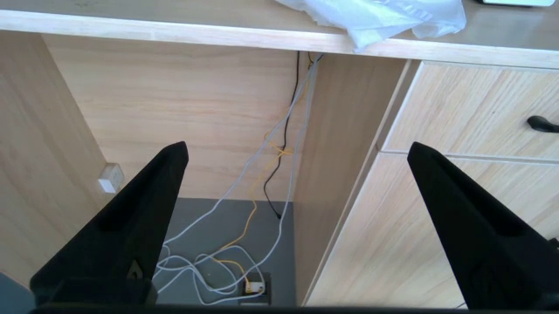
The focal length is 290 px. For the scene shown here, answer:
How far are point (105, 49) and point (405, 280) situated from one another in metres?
0.98

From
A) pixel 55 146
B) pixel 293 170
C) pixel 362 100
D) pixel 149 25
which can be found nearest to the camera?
pixel 149 25

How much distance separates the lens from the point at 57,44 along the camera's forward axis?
31.18 inches

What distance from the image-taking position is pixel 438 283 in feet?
2.33

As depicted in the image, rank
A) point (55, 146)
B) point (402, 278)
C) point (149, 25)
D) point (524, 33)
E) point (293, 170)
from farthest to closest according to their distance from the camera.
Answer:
point (293, 170) → point (55, 146) → point (402, 278) → point (524, 33) → point (149, 25)

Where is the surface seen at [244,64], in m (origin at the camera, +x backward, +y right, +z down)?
(-0.836, -0.111, -0.279)

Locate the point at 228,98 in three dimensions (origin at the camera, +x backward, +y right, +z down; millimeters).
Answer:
(-918, -174, -200)

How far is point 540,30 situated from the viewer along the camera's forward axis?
32.0cm

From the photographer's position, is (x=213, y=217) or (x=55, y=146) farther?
(x=213, y=217)

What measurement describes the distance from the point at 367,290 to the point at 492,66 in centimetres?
62.0

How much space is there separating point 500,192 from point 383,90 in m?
0.25

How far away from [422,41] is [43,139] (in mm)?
954

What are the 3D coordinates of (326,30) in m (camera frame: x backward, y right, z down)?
(-0.261, 0.038, -0.118)

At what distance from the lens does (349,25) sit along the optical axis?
0.23 metres

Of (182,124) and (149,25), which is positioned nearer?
(149,25)

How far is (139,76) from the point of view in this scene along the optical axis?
861mm

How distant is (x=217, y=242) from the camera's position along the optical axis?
1.16m

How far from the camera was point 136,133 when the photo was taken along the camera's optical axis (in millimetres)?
1021

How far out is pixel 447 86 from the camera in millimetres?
306

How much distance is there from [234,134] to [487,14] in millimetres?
798

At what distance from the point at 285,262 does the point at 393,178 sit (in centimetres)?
80.5

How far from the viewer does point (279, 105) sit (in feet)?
3.07

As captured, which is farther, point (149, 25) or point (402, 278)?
point (402, 278)
